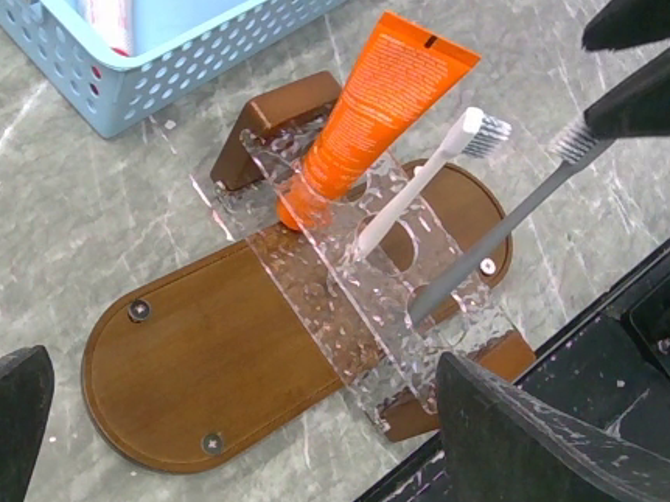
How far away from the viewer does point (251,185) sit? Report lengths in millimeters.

393 millimeters.

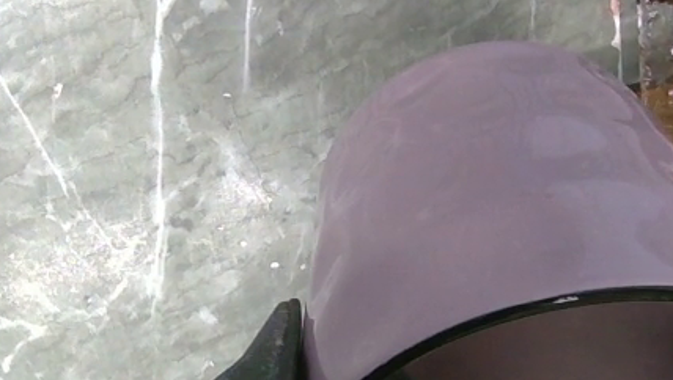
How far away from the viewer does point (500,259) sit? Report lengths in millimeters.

90 millimeters.

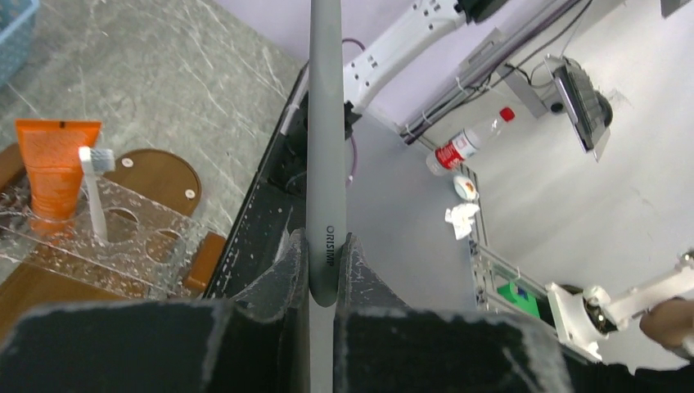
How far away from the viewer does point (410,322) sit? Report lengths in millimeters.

33 millimeters.

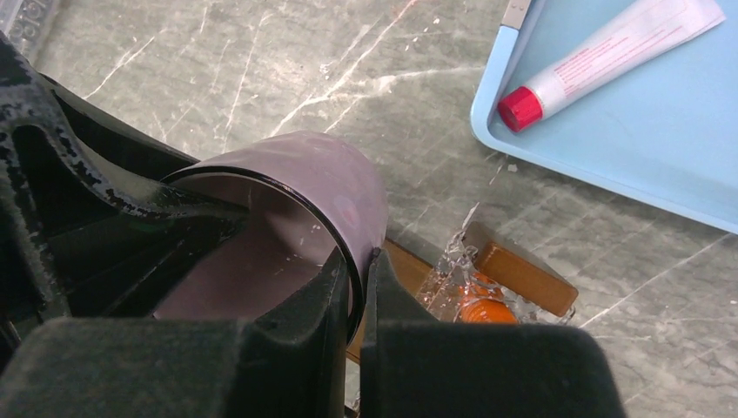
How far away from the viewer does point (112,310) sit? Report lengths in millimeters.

113 millimeters.

